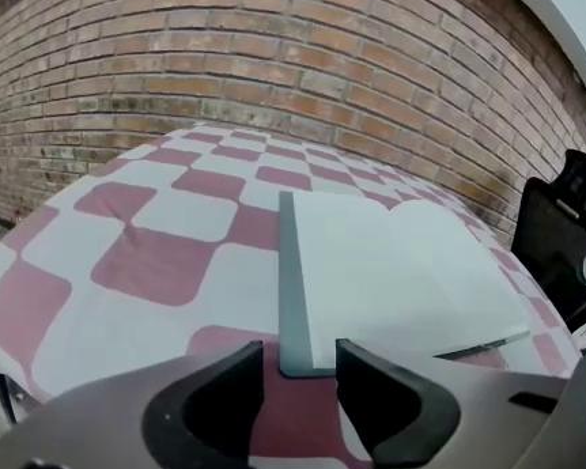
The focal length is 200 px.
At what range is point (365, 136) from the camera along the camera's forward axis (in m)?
0.516

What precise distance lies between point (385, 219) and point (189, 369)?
0.264 meters

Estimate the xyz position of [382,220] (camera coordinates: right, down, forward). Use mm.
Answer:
(117, -18, 255)

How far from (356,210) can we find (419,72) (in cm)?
48.0

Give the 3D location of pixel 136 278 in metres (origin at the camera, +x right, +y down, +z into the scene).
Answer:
(-0.105, 0.028, 0.118)

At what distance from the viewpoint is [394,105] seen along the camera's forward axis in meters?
0.460

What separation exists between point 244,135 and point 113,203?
1.167 ft

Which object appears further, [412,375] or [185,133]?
[185,133]

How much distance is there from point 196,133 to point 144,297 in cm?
40.7

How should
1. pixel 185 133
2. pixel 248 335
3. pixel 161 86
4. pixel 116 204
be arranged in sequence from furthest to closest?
pixel 161 86 > pixel 185 133 > pixel 116 204 > pixel 248 335

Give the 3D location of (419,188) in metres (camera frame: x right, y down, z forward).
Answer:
(0.326, -0.122, 0.475)

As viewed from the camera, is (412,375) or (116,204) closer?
(412,375)

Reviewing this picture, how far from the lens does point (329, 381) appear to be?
97 millimetres

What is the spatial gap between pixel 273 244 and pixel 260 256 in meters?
0.020

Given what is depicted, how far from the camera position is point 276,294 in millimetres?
136

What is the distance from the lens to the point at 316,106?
47.9 cm

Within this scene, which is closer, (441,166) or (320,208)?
(320,208)

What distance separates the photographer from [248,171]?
288 millimetres

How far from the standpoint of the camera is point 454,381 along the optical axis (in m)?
0.050

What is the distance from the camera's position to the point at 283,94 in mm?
464

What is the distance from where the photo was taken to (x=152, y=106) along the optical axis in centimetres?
47.1

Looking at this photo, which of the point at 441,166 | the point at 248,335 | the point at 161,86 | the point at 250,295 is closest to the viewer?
the point at 248,335

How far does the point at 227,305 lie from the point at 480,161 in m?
0.823
